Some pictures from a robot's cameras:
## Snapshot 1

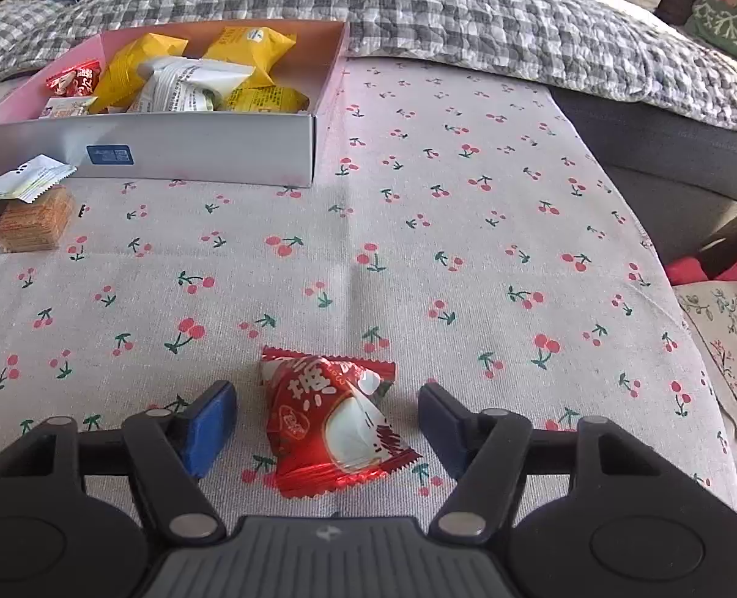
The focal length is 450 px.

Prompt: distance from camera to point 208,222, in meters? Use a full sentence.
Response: The range from the camera to point 208,222 is 0.222 m.

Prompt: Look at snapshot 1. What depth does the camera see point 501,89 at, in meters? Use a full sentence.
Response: The camera sees point 501,89 at a depth of 0.372 m.

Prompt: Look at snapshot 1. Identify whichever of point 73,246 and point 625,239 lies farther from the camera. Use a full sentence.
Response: Checking point 73,246 against point 625,239, the farther from the camera turns out to be point 625,239.

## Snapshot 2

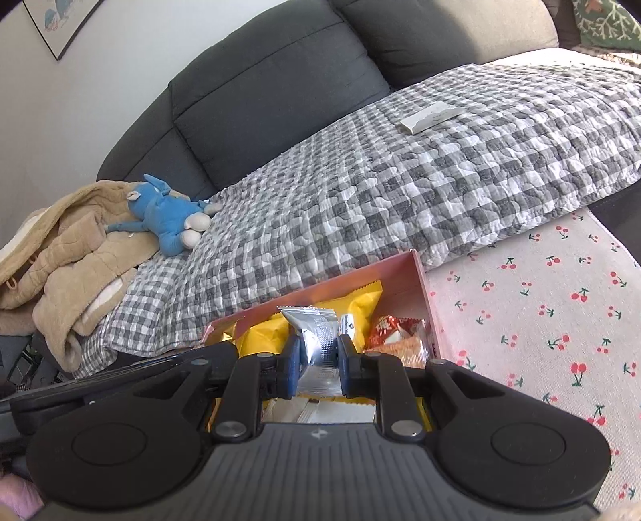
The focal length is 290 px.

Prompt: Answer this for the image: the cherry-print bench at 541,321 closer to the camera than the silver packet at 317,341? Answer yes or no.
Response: no

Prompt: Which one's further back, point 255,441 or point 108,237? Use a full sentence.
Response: Comparing point 255,441 with point 108,237, the object at greater depth is point 108,237.

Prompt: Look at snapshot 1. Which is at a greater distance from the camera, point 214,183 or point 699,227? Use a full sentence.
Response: In terms of distance to the camera, between point 214,183 and point 699,227 the larger belongs to point 699,227.

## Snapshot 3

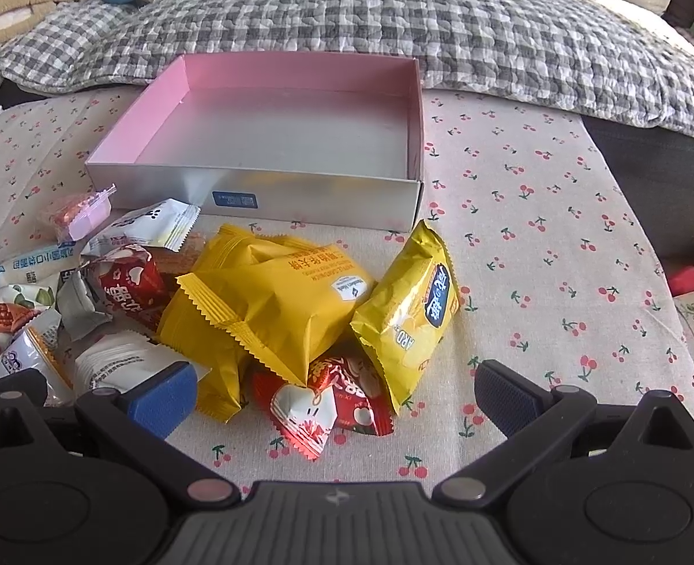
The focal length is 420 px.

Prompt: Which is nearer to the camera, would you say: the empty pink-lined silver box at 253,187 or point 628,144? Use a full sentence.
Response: Of the two, the empty pink-lined silver box at 253,187 and point 628,144, the one nearest the camera is the empty pink-lined silver box at 253,187.

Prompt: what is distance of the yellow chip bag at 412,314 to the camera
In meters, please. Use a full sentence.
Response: The yellow chip bag at 412,314 has a depth from the camera of 0.204 m.

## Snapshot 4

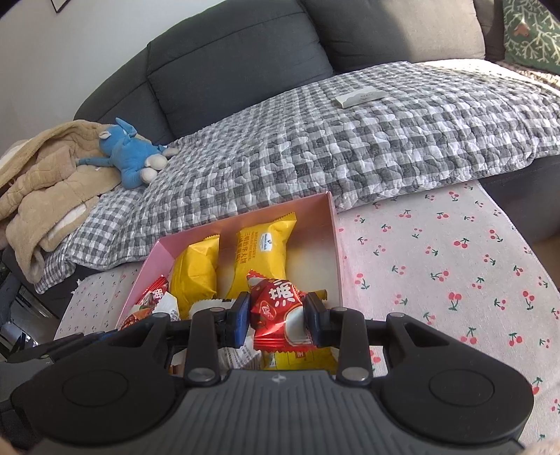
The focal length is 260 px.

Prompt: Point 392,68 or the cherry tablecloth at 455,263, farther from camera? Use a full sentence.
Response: For point 392,68 versus the cherry tablecloth at 455,263, the deeper object is point 392,68.

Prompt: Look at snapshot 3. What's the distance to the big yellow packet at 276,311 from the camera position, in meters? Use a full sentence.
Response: The big yellow packet at 276,311 appears at a camera distance of 0.176 m.

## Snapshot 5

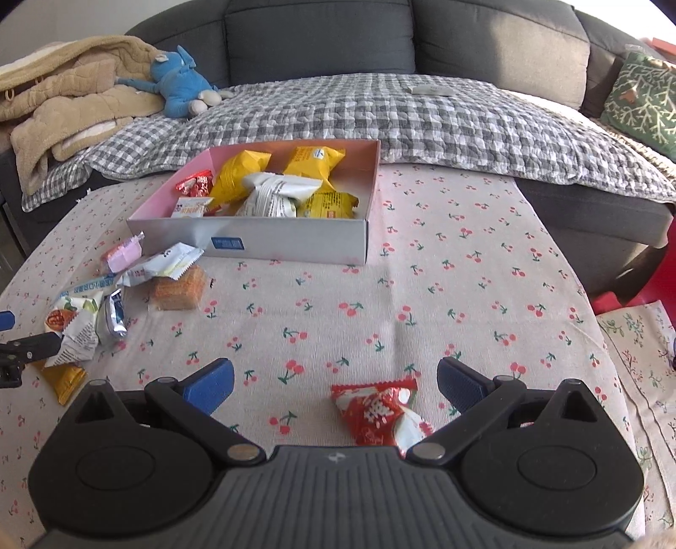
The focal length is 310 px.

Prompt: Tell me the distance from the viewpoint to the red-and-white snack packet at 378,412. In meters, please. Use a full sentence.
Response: Relative to the camera, the red-and-white snack packet at 378,412 sits at a depth of 0.141 m.

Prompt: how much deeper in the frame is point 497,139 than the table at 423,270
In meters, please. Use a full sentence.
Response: From the viewpoint, point 497,139 is farther than the table at 423,270 by approximately 0.113 m.

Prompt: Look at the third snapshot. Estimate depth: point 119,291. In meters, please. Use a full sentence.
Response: Relative to the camera, point 119,291 sits at a depth of 0.204 m.

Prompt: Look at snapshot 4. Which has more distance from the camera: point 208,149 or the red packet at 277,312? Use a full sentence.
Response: Measured from the camera, the farther of the red packet at 277,312 and point 208,149 is point 208,149.

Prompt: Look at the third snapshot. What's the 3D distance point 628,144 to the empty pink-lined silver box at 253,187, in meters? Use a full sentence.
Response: A string stretched from point 628,144 to the empty pink-lined silver box at 253,187 would measure 0.453 m.

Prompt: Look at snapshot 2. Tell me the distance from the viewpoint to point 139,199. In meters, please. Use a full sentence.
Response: In camera coordinates, point 139,199 has a depth of 0.704 m.

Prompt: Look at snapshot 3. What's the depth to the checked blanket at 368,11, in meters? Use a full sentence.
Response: The checked blanket at 368,11 lies at roughly 0.410 m from the camera.

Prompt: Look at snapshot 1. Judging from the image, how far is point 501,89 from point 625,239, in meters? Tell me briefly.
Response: Straight-line distance, point 501,89 to point 625,239: 0.200 m.

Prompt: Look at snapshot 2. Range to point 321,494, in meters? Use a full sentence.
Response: Point 321,494 lies at roughly 0.036 m from the camera.

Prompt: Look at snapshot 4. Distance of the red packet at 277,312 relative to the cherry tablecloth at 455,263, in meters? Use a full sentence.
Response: The estimated distance from the red packet at 277,312 to the cherry tablecloth at 455,263 is 0.181 m.

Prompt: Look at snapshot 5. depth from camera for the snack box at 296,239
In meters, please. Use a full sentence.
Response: The camera sees the snack box at 296,239 at a depth of 0.258 m.

